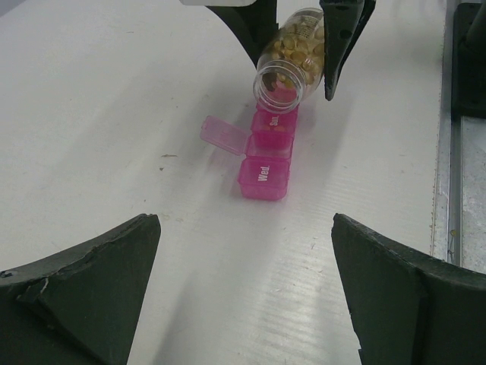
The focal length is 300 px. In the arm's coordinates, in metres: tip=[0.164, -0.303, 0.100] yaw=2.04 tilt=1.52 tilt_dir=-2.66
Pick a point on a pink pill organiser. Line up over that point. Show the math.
Pink pill organiser: pixel (267, 147)
Where the gripper would land: (257, 277)
Offset right in the picture ≈ 0.013 m
Offset up in the picture ≈ 0.102 m
Picture right, in the arm's axes = (cos(yaw), sin(yaw)) = (cos(2.04), sin(2.04)) = (-0.452, 0.892)
Picture up, in the arm's axes = (-sin(yaw), cos(yaw)) = (-0.892, -0.452)
Move = offset right × picture right + offset up × picture up = 0.013 × (-0.452, 0.892) + 0.102 × (-0.892, -0.452) = (-0.097, -0.035) m
New position = tip + move = (0.164, -0.303) + (-0.097, -0.035) = (0.067, -0.338) m
Length of the move = √((-0.097)² + (-0.035)²) = 0.103 m
Lined up already (within 0.02 m)? 0.103 ≥ 0.02, so no
